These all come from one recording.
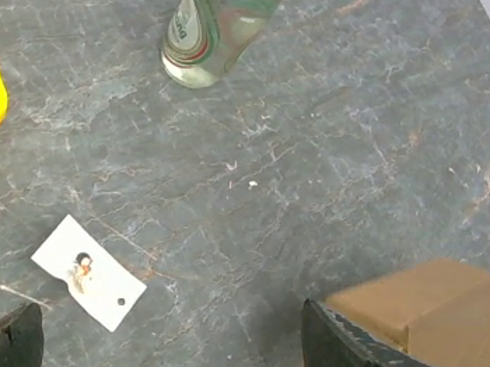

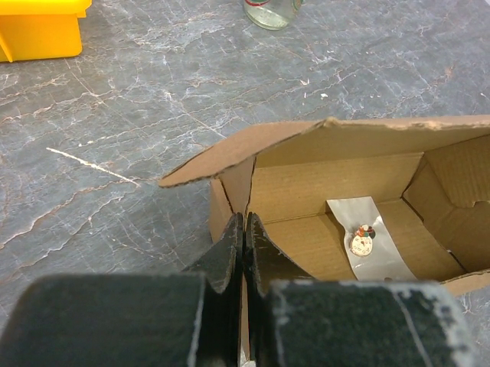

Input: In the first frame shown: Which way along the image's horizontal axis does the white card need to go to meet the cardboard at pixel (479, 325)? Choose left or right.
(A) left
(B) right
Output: B
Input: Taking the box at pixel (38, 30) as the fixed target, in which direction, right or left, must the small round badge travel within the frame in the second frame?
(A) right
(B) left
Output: B
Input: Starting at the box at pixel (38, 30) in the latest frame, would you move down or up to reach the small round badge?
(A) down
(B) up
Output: A
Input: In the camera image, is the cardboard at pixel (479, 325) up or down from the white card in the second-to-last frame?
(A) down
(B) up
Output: A
